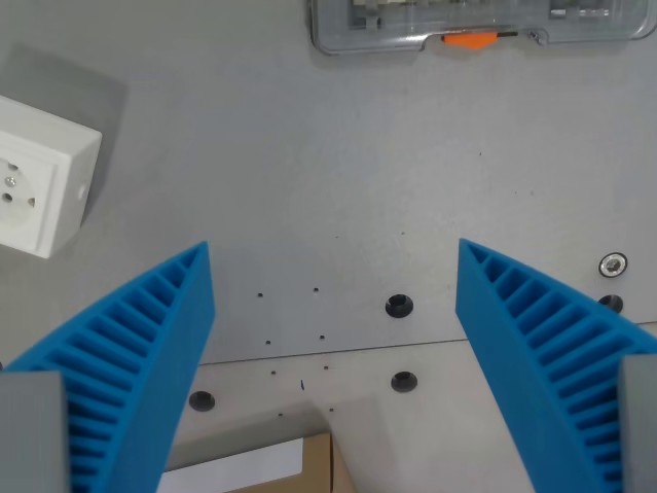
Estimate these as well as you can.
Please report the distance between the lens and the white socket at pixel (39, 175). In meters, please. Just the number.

0.31

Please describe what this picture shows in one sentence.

Two blue, ribbed gripper fingers extend over a grey work surface, with a white power socket at the left, a clear plastic case at the top and part of a brown and white box at the bottom.

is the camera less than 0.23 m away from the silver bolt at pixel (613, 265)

No.

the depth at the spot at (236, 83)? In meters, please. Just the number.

0.34

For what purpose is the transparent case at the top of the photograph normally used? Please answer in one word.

Storage

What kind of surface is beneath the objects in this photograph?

The objects are on a flat, grey surface with several small holes in it and a seam running across it.

